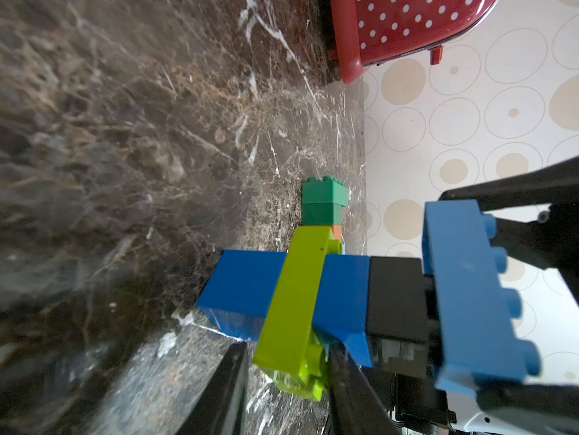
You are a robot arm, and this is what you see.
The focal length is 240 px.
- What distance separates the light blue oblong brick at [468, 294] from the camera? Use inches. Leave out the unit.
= 3.2
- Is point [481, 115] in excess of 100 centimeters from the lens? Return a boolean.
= false
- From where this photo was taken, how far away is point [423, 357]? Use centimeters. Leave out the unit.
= 8.0
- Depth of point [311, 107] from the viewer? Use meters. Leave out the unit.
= 0.265
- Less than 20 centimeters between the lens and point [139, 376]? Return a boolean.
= true
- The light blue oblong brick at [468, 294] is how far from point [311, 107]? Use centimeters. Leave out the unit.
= 23.1
